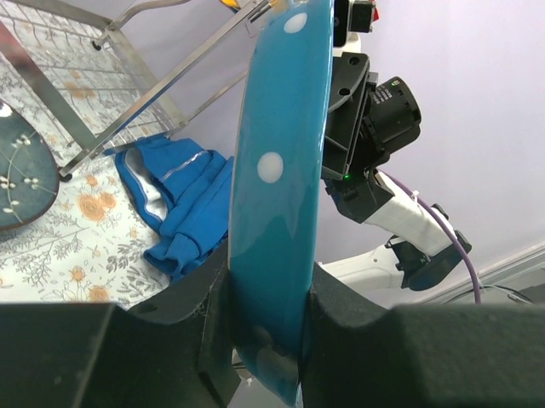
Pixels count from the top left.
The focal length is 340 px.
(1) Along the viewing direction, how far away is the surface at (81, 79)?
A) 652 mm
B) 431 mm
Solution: A) 652 mm
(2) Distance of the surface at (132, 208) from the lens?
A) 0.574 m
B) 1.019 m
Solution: A) 0.574 m
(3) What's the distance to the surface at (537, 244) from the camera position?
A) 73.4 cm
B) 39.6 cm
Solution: A) 73.4 cm
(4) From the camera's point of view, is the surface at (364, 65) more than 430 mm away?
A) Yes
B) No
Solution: B) No
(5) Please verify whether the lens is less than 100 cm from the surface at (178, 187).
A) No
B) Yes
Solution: B) Yes
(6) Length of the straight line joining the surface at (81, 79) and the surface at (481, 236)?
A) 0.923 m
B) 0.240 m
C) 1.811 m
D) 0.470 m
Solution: A) 0.923 m
